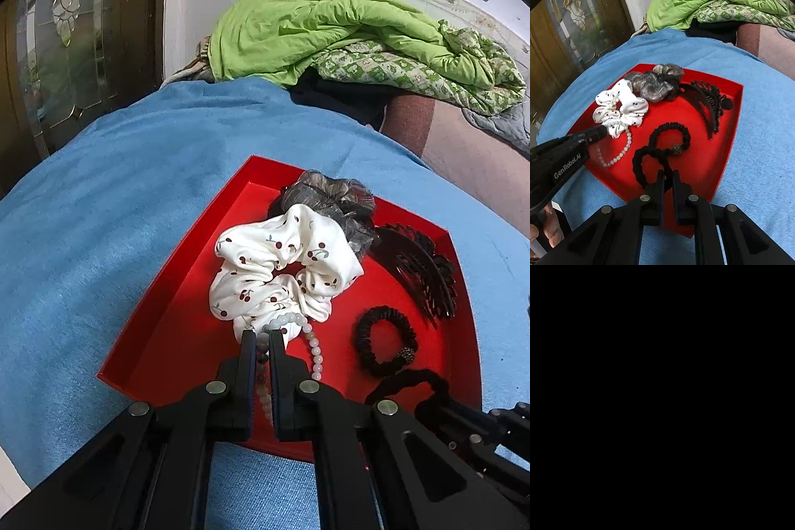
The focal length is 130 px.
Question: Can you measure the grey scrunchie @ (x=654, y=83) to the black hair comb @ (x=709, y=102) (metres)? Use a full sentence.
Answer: Measured in 3D, the distance from the grey scrunchie @ (x=654, y=83) to the black hair comb @ (x=709, y=102) is 0.087 m.

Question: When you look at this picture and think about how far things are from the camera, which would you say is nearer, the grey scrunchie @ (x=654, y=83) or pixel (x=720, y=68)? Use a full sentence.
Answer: Between the grey scrunchie @ (x=654, y=83) and pixel (x=720, y=68), the one closer to the camera is the grey scrunchie @ (x=654, y=83).

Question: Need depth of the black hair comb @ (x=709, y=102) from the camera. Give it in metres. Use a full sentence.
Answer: Relative to the camera, the black hair comb @ (x=709, y=102) sits at a depth of 0.155 m.

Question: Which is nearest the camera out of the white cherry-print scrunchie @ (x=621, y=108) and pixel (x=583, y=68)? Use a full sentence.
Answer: The nearer to the camera, of the white cherry-print scrunchie @ (x=621, y=108) and pixel (x=583, y=68), is the white cherry-print scrunchie @ (x=621, y=108).

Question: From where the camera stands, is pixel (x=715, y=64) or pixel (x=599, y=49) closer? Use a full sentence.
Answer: Pixel (x=715, y=64) and pixel (x=599, y=49) differ in depth, and the closer of them is pixel (x=715, y=64).

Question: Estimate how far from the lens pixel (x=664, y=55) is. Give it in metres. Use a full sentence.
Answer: The range from the camera to pixel (x=664, y=55) is 0.351 m.

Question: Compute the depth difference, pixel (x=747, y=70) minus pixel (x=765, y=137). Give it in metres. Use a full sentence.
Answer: Relative to pixel (x=765, y=137), pixel (x=747, y=70) is further back by 0.111 m.

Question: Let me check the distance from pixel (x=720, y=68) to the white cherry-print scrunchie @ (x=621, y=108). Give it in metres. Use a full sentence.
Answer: The straight-line distance between pixel (x=720, y=68) and the white cherry-print scrunchie @ (x=621, y=108) is 0.268 m.

